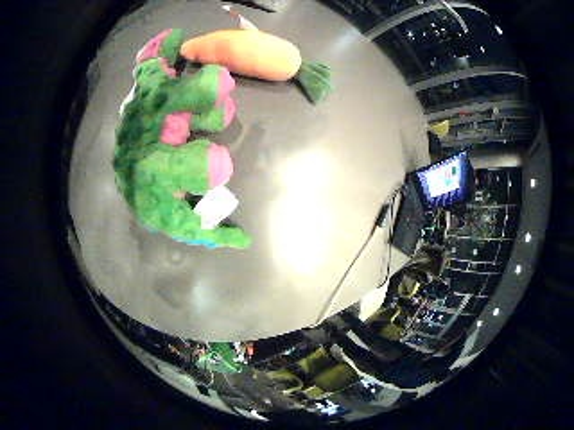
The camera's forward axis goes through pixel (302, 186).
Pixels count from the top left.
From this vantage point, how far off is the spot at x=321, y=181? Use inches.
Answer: From where the picture was taken, the spot at x=321, y=181 is about 8.4 inches away.
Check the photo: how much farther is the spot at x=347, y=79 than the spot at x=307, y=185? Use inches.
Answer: The spot at x=347, y=79 sits deeper in the scene than the spot at x=307, y=185, by 2.5 inches.
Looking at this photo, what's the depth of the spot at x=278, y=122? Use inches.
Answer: The depth of the spot at x=278, y=122 is 7.0 inches.
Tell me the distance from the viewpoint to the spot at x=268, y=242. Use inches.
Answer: The camera sees the spot at x=268, y=242 at a depth of 6.5 inches.
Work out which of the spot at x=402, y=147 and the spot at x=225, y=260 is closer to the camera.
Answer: Comparing the spot at x=402, y=147 and the spot at x=225, y=260, the smaller distance from the camera belongs to the spot at x=225, y=260.
